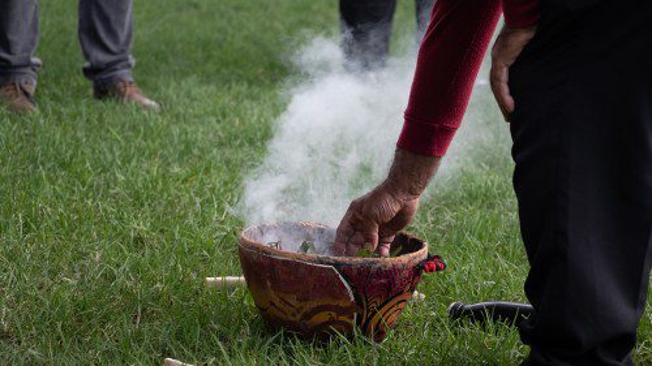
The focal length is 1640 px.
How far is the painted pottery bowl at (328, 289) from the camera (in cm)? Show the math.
Edges: (238, 245), (445, 267)
Physical size ≈ 36.9 cm
Size in pixels = √((445 − 238)² + (267 − 245)²) = 208 px
Distance from the camera = focal length × physical size ÷ size in pixels = 1640 × 36.9 ÷ 208 = 290.9 cm
